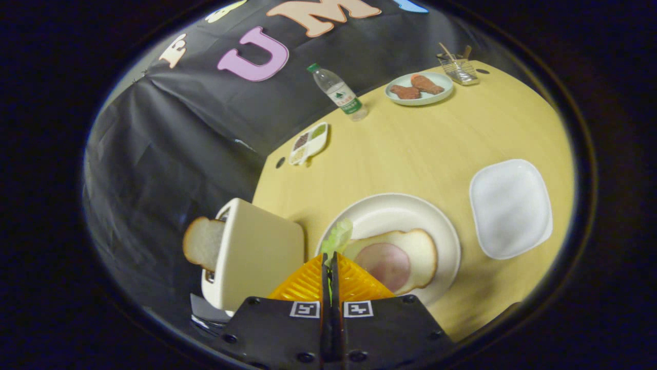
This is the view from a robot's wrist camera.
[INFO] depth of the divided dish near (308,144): 53.3cm
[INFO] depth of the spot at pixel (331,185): 37.7cm
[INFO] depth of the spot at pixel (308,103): 69.5cm
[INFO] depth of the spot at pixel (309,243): 32.3cm
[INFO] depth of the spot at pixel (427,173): 24.4cm
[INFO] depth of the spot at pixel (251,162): 84.0cm
